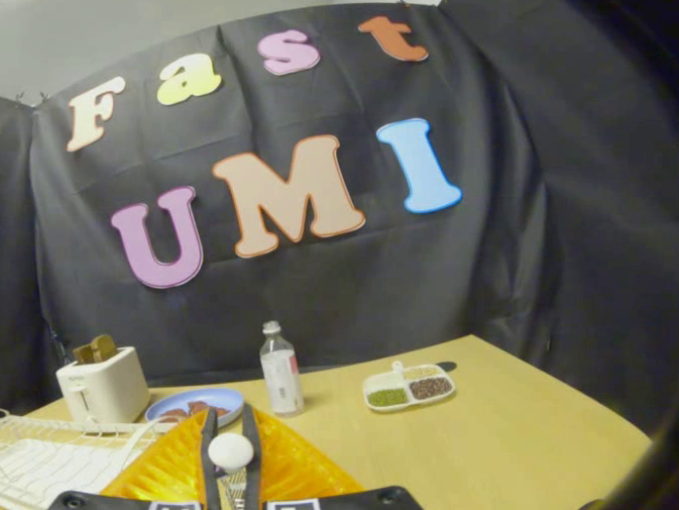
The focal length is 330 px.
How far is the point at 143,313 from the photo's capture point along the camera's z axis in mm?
845

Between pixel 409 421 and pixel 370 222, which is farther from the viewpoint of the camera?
pixel 370 222

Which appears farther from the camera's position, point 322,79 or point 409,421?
point 322,79

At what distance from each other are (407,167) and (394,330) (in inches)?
18.98

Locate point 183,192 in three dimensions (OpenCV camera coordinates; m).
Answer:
(-0.428, -0.213, 0.845)

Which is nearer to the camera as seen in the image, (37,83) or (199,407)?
(199,407)

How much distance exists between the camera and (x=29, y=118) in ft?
2.529

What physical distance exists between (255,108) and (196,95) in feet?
0.722

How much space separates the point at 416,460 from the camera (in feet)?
1.096

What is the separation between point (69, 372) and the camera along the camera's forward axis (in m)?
0.410

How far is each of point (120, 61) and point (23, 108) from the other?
465 mm

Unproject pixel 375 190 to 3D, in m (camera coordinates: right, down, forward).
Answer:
(0.102, -0.192, 0.859)

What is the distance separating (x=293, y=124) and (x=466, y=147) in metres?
0.496

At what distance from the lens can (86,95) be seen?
2.782 feet

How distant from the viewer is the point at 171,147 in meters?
0.856

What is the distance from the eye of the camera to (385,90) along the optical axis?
2.906 feet

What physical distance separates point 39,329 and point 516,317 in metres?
1.404

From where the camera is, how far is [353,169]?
866 mm

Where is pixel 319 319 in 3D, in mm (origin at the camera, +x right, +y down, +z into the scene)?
(-48, 191, 848)

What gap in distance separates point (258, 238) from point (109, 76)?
3.249ft

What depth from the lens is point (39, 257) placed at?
752 millimetres
